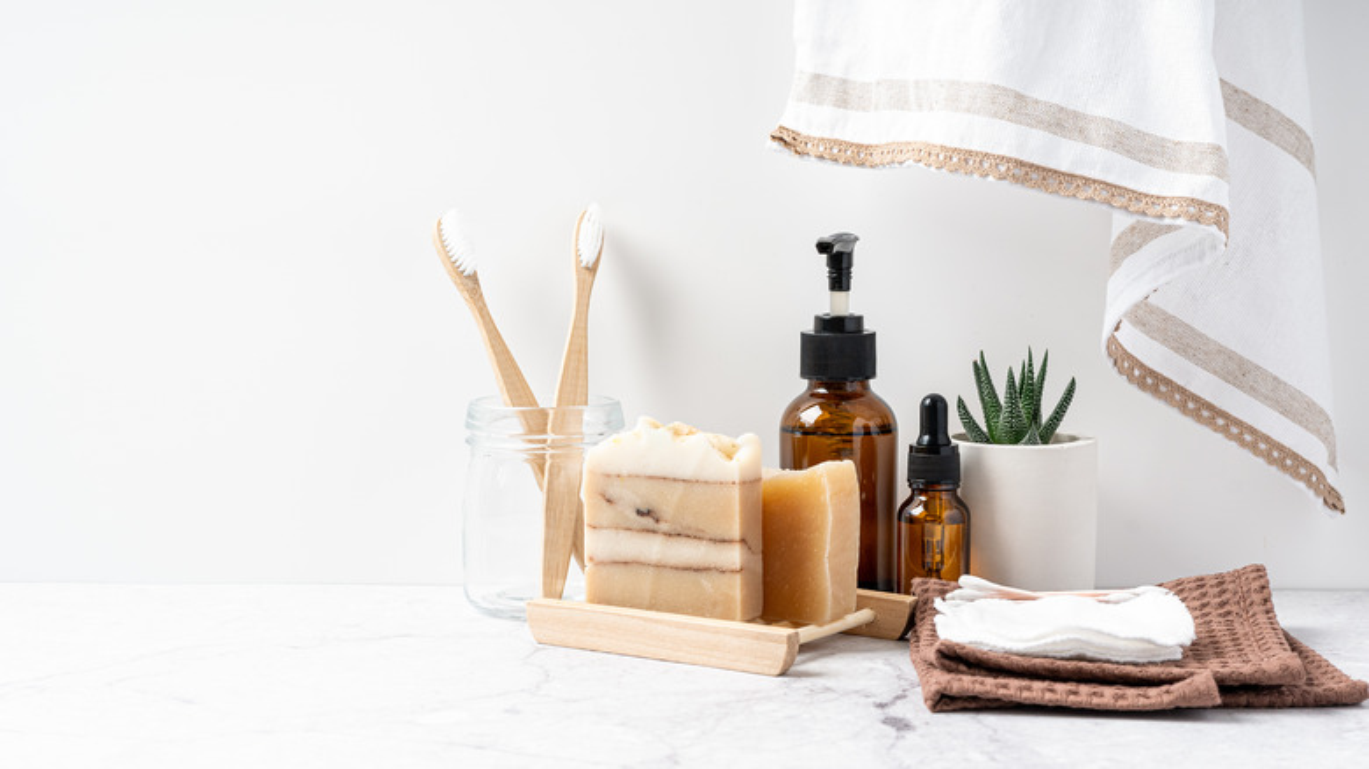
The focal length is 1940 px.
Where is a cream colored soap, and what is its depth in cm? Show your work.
Pixel: (674, 522)
Endpoints: (630, 431), (720, 618)
Size in the image = sqrt((720 - 630)^2 + (618 - 431)^2) = 208 px
True size ≈ 9.1 cm
Depth = focal length * true size / size in the image = 1940 * 9.1 / 208 = 84.9 cm
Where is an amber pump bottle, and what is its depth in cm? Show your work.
Pixel: (846, 415)
Endpoints: (818, 239), (874, 587)
Size in the image = sqrt((874 - 818)^2 + (587 - 239)^2) = 352 px
True size ≈ 16.4 cm
Depth = focal length * true size / size in the image = 1940 * 16.4 / 352 = 90.4 cm
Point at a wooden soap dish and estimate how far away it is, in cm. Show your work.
Pixel: (708, 632)
Endpoints: (532, 632), (904, 632)
Size in the image = 904 - 532 = 372 px
True size ≈ 16.2 cm
Depth = focal length * true size / size in the image = 1940 * 16.2 / 372 = 84.5 cm
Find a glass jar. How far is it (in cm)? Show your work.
Pixel: (516, 497)
Endpoints: (487, 613), (539, 408)
Size in the image = sqrt((539 - 487)^2 + (613 - 408)^2) = 211 px
True size ≈ 10.3 cm
Depth = focal length * true size / size in the image = 1940 * 10.3 / 211 = 94.7 cm
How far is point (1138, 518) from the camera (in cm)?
97.6
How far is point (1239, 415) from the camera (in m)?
0.919
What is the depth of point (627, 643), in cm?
85.2
